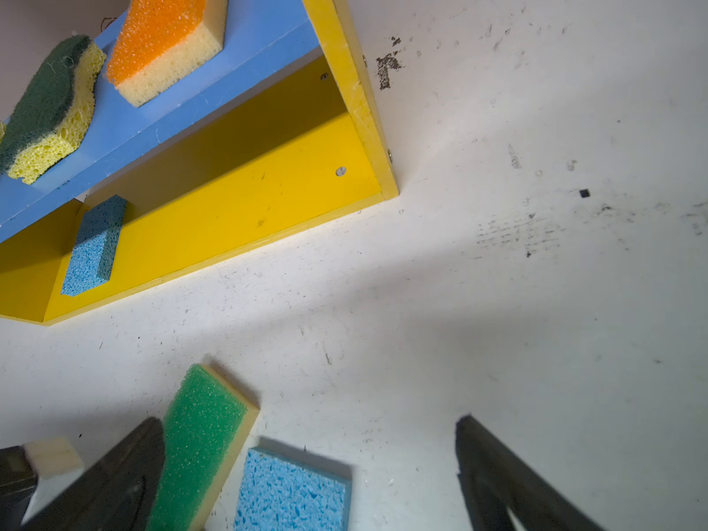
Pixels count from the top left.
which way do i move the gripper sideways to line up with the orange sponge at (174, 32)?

Left

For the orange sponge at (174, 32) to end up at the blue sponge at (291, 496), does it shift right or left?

Right

